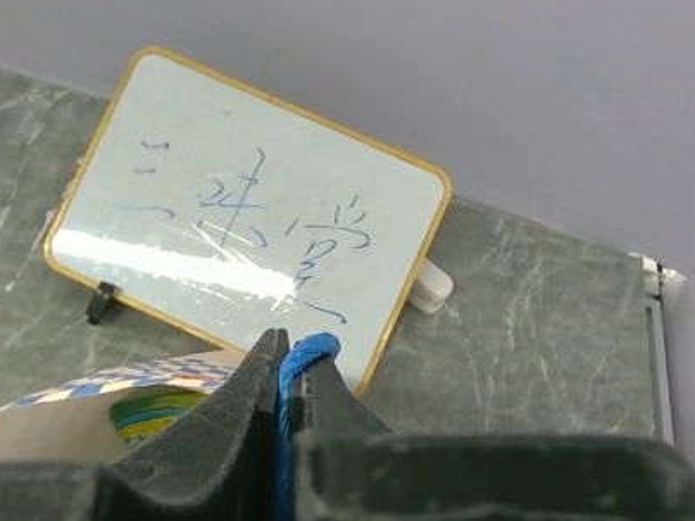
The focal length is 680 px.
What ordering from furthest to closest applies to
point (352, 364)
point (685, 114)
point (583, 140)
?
1. point (583, 140)
2. point (685, 114)
3. point (352, 364)

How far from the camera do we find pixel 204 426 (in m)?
0.093

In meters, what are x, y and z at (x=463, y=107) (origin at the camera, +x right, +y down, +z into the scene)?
(0.110, -0.146, 0.657)

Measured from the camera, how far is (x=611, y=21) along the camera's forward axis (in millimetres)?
555

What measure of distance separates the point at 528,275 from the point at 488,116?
6.68 inches

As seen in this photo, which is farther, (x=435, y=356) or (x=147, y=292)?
(x=435, y=356)

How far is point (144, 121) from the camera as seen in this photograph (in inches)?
22.65

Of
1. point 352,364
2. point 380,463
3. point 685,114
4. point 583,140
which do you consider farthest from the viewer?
point 583,140

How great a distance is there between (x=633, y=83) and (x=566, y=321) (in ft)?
0.769

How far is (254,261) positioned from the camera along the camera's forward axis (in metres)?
0.567

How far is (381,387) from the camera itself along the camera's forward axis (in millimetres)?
600

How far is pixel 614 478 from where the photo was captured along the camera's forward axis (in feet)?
0.134

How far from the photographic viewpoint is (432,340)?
2.094 ft

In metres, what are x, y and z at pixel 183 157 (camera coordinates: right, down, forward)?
(-0.140, -0.087, 0.573)

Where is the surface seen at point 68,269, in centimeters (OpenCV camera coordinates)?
(-23.6, 0.8, 56.3)

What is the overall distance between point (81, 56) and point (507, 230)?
485 mm

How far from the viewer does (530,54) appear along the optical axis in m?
0.595

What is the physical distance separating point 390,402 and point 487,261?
0.650ft

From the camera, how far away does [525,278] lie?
70.4 cm

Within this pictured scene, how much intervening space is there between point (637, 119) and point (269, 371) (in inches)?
23.29

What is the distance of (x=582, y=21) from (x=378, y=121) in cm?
21.4

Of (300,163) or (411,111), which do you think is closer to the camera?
(300,163)

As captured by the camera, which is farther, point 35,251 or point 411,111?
point 411,111
